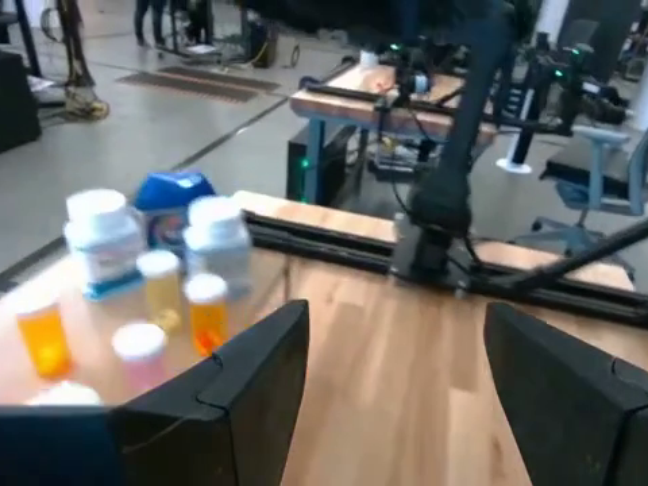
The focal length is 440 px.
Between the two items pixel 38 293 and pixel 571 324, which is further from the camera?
pixel 571 324

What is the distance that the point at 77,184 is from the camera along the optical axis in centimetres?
275.6

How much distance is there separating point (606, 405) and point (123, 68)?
19.267ft

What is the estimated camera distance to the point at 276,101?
4.601 m

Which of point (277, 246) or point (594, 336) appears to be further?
point (277, 246)

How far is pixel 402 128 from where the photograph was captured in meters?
1.594

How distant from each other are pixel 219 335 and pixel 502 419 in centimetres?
33.6

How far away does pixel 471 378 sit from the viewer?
52.2 centimetres

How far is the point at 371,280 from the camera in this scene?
689mm

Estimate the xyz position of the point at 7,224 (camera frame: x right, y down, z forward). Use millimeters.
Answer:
(-1567, -90, 2320)

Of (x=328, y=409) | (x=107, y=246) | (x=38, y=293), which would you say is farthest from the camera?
(x=328, y=409)

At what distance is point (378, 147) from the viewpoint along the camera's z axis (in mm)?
2846

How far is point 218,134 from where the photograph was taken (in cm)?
364.4

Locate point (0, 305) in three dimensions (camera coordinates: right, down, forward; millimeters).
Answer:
(-259, 51, 375)

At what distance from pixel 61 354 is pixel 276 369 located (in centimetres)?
30.2

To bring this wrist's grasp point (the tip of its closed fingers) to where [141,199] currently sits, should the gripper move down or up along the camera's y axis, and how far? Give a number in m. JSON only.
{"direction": "up", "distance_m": 0.058}

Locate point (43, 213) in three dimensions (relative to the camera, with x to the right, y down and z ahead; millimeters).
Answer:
(-1465, -152, 2437)

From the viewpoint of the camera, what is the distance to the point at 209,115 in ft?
13.233

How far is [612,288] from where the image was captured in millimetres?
668

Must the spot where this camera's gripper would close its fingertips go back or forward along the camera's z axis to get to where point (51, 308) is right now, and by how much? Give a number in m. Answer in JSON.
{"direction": "forward", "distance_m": 0.191}

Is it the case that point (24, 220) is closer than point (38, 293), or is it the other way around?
point (38, 293)

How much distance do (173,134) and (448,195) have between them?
334.6 cm

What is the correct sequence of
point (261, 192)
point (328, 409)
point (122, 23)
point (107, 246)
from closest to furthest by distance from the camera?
point (107, 246)
point (328, 409)
point (261, 192)
point (122, 23)

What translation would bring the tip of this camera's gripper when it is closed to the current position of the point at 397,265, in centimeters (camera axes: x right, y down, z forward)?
(9.8, 1.6, 58.3)

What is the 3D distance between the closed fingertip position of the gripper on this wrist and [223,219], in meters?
0.281

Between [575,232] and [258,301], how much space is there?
227.7cm

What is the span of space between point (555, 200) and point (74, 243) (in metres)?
3.188
